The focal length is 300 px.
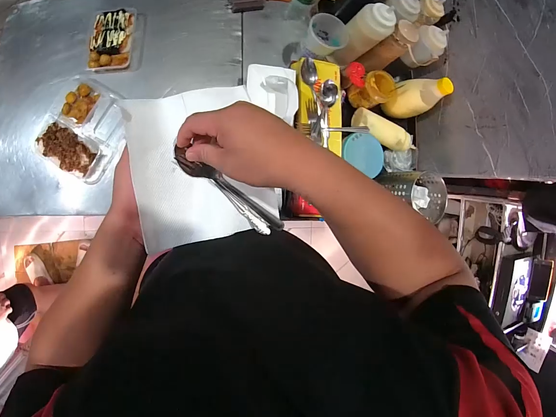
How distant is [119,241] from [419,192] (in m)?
0.640

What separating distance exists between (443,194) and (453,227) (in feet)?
4.074

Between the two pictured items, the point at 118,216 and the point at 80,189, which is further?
the point at 80,189

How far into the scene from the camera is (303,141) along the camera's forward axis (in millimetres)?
309

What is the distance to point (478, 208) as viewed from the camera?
1412 mm

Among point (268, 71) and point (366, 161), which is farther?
point (366, 161)

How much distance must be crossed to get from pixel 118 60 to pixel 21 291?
2.724 ft

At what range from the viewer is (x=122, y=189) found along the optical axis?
325 mm

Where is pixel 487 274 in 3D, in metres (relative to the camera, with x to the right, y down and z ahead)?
(1.297, 0.338, 1.449)

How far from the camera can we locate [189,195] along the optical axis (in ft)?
1.246

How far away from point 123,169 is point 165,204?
7.1 centimetres

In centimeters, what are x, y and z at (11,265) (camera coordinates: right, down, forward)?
(-132.0, 24.2, 102.0)

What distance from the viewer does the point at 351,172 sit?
12.34 inches

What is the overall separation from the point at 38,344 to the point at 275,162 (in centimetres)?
35.2

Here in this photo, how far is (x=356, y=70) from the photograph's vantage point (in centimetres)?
55.5

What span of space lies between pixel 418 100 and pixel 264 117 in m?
0.474

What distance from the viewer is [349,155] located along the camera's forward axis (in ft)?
2.013

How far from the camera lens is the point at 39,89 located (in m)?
0.470

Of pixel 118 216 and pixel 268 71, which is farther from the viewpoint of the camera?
pixel 268 71

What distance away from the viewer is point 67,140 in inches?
19.79

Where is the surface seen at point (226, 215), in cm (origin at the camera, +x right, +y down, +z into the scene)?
(-6.7, 0.9, 38.4)
